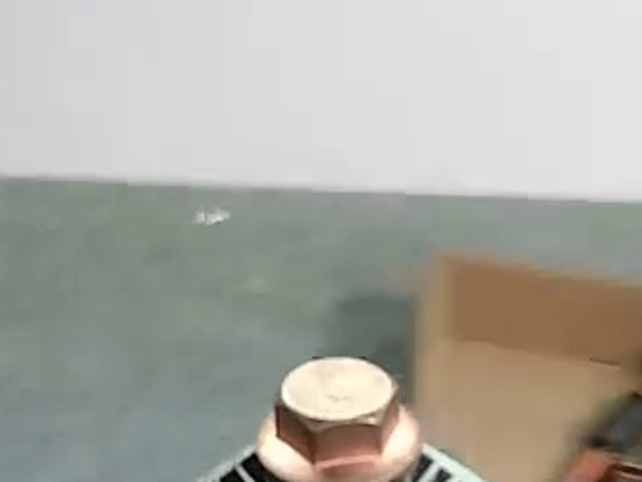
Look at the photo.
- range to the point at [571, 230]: 53 centimeters.
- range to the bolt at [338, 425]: 11 centimeters.
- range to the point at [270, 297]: 44 centimeters.
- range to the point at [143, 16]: 43 centimeters.
